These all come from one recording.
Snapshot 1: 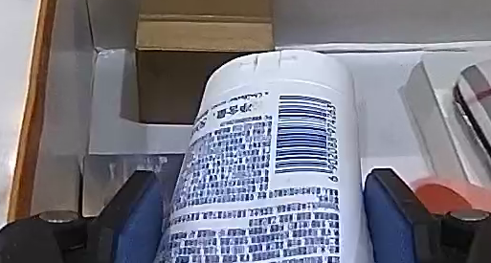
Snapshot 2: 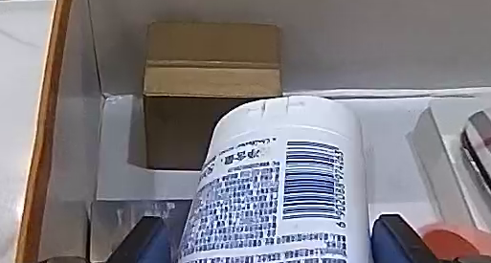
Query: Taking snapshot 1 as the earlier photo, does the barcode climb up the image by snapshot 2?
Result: no
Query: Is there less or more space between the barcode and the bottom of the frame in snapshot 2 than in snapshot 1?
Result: less
